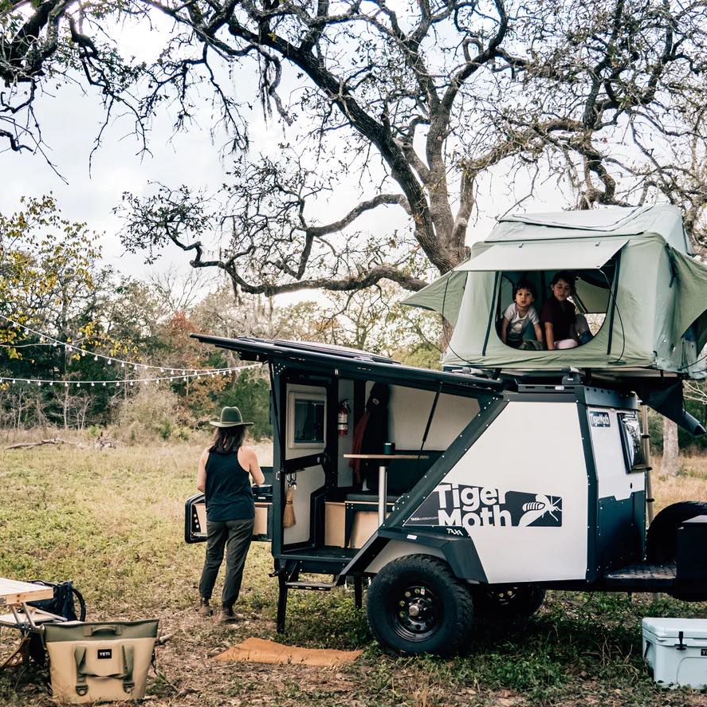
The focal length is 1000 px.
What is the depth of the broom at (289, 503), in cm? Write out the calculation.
Opposite edges: (289, 484), (289, 527)
Physical size ≈ 39.2 cm
Size in the image = 527 - 484 = 43 px
Distance = focal length · physical size / size in the image = 1000 · 39.2 / 43 = 911.6 cm
